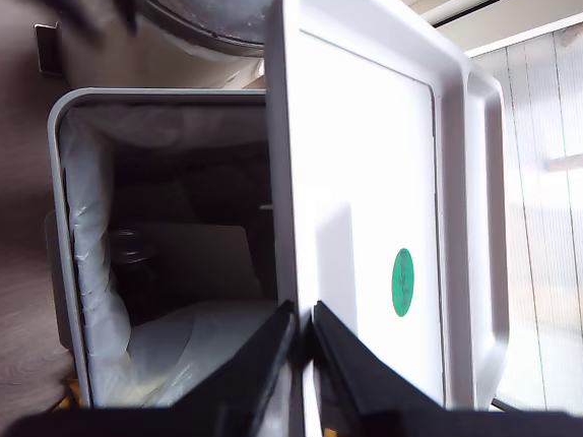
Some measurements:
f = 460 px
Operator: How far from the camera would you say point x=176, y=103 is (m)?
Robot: About 0.310 m.
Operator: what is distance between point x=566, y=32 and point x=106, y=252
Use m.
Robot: It's about 0.533 m.
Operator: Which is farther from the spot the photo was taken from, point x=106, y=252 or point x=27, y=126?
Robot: Point x=27, y=126 is deeper.
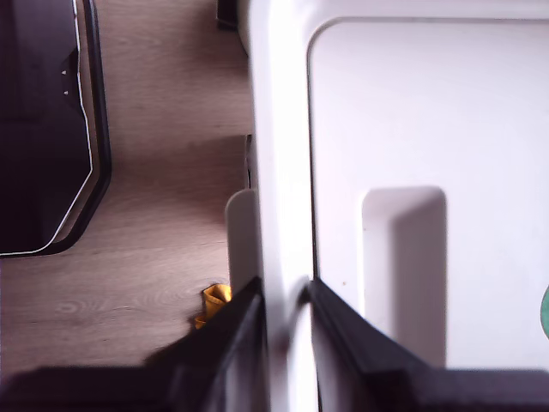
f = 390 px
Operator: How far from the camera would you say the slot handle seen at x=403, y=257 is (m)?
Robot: About 0.141 m.
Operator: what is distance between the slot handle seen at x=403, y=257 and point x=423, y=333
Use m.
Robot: It's about 0.030 m.
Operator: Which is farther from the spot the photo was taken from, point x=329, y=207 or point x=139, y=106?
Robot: Point x=139, y=106 is deeper.
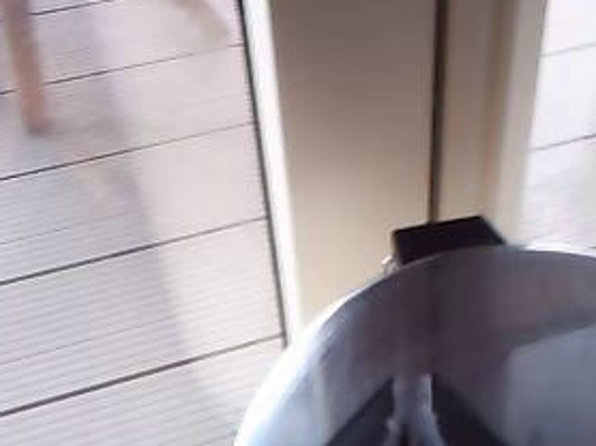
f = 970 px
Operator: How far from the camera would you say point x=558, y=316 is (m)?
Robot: About 0.472 m.
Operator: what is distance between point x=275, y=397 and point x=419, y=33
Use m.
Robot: It's about 0.225 m.
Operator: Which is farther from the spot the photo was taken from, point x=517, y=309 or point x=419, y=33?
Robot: Point x=419, y=33 is deeper.
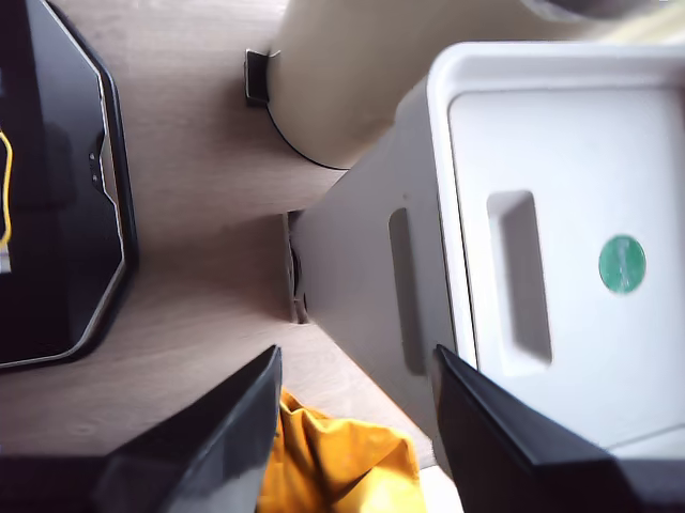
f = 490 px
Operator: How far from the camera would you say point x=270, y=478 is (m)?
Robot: About 0.870 m.
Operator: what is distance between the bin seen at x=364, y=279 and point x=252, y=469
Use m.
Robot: It's about 0.305 m.
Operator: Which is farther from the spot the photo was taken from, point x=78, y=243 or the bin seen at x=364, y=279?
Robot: Point x=78, y=243 is deeper.
